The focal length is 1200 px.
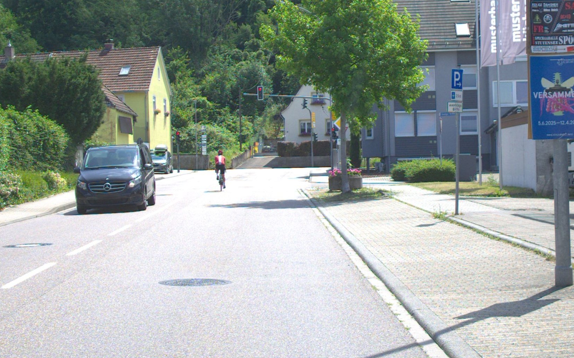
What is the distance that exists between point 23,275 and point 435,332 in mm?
6549

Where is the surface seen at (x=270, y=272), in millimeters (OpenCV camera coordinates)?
(-217, 1183, 15225)

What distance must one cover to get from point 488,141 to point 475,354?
6225 cm

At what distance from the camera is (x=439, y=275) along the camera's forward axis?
47.8ft

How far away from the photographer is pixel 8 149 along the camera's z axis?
38.0 meters

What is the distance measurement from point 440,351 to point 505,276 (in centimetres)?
478

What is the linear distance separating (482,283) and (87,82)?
43.8 m

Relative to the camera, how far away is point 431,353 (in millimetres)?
9219

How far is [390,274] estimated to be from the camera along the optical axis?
48.4ft

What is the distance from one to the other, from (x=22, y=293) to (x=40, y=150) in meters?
33.7

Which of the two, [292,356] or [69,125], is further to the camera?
[69,125]

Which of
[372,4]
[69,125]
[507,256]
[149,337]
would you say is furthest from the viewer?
[69,125]

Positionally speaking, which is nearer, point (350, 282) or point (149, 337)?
point (149, 337)

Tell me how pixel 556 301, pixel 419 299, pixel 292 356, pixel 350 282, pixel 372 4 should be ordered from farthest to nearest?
1. pixel 372 4
2. pixel 350 282
3. pixel 419 299
4. pixel 556 301
5. pixel 292 356

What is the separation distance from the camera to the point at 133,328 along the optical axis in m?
10.4

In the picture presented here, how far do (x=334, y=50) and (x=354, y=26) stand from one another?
96 centimetres

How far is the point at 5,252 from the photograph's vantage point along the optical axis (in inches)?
745

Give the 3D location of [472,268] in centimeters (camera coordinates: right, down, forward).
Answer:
(232, 111, 1509)

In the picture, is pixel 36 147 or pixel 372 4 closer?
pixel 372 4

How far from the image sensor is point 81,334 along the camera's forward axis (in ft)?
32.5

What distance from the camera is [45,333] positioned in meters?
10.0

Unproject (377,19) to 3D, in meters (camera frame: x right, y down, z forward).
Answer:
(2.73, -4.81, 36.16)

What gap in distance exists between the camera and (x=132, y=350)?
30.2 feet
